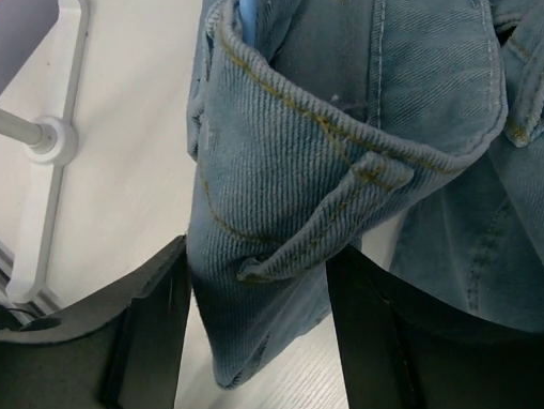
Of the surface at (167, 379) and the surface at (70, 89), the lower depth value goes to the surface at (167, 379).
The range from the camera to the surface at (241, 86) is 106 mm.
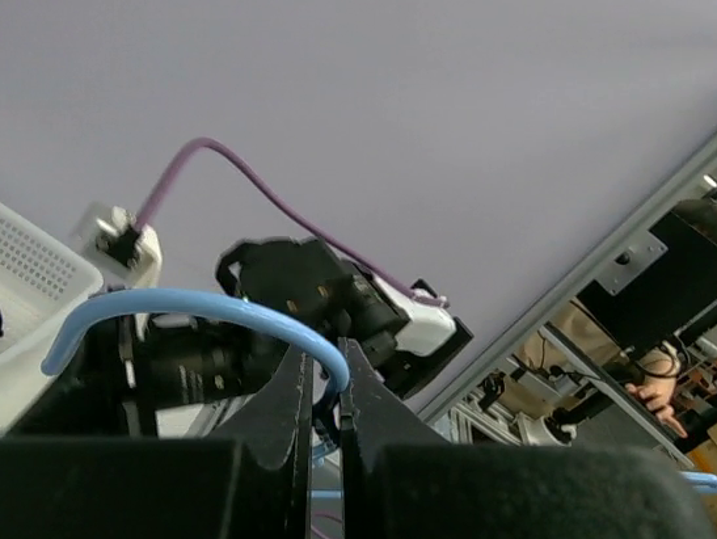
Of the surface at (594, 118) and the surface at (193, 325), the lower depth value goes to the surface at (193, 325).
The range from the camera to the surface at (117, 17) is 729 mm.
